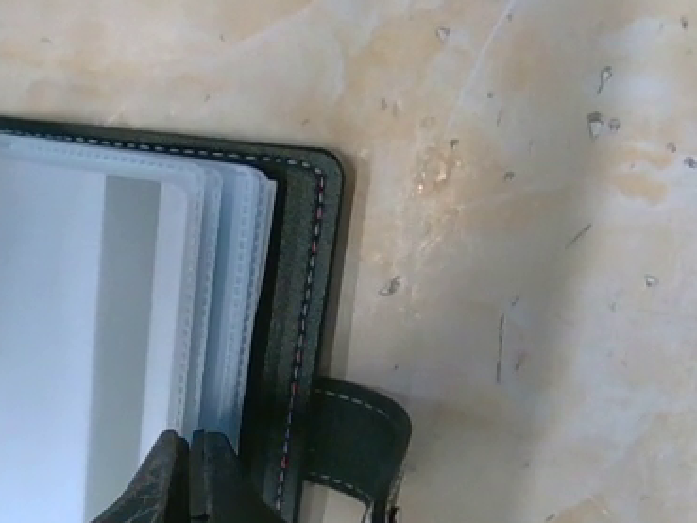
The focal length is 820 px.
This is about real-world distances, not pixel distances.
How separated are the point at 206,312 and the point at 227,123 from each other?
0.122 feet

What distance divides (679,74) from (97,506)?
128mm

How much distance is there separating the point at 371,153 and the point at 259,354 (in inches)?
1.63

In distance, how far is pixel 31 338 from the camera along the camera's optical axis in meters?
0.158

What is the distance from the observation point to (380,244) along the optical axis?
15.2cm

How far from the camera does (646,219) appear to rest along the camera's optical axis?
0.140 meters

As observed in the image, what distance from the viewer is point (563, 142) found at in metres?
0.142

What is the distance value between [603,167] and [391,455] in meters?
0.060

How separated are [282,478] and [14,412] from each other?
0.059m

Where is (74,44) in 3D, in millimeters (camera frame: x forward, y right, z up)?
(164, -56, 44)

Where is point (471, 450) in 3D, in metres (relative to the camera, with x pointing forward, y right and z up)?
(0.151, 0.022, -0.034)

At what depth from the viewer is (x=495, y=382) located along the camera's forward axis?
148 mm

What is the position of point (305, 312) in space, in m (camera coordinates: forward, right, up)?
(0.150, -0.008, -0.009)

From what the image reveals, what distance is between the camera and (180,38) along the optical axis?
0.158m

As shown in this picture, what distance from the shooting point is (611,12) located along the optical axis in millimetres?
139

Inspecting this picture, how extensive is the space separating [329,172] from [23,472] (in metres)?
0.090

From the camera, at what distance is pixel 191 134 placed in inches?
6.28

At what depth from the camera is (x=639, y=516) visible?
14.4 cm
